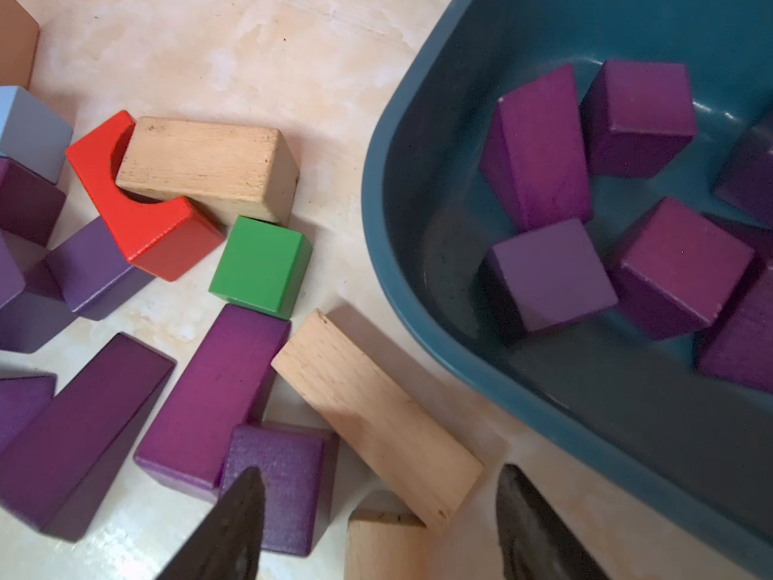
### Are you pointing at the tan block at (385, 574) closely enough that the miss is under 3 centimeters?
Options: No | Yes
No

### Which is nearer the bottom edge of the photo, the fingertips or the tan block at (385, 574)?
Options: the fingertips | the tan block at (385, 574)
the tan block at (385, 574)

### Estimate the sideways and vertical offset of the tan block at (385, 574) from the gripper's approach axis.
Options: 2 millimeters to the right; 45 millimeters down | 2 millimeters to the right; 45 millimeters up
2 millimeters to the right; 45 millimeters down

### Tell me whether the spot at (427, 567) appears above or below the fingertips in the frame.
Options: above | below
below

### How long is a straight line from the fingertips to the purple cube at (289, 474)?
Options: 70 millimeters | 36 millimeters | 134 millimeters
36 millimeters

